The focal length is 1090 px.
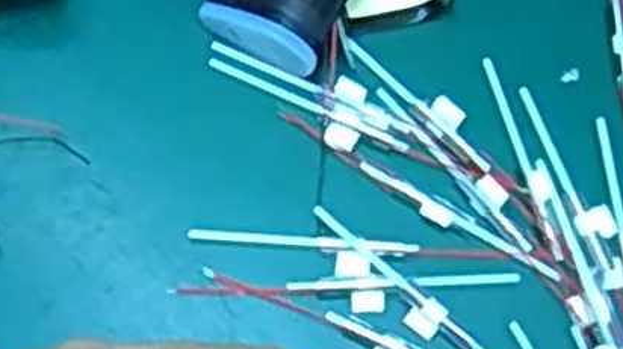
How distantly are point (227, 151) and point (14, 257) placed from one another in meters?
0.063

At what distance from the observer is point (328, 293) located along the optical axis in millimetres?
284

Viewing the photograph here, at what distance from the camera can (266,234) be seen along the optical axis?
0.947 ft

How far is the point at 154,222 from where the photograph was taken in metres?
0.291

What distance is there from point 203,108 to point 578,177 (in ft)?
0.341

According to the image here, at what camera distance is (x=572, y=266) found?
28.3 cm

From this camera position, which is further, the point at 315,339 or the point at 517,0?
the point at 517,0

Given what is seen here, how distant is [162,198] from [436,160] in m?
0.074

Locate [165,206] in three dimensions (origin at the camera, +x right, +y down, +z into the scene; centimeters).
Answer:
(-3.9, 0.8, 29.3)

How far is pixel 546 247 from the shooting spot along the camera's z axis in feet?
0.934

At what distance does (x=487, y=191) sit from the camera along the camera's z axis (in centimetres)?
28.7

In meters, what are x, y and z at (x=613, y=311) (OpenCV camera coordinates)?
(0.077, 0.035, 0.278)

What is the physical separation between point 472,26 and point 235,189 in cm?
8.2

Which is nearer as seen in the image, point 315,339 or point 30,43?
point 315,339

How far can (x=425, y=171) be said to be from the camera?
0.962ft

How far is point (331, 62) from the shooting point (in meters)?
0.291

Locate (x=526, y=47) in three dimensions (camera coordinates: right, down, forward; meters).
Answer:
(0.061, -0.036, 0.306)

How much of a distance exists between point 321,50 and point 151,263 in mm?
72

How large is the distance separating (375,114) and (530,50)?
0.049 meters

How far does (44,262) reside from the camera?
290 millimetres
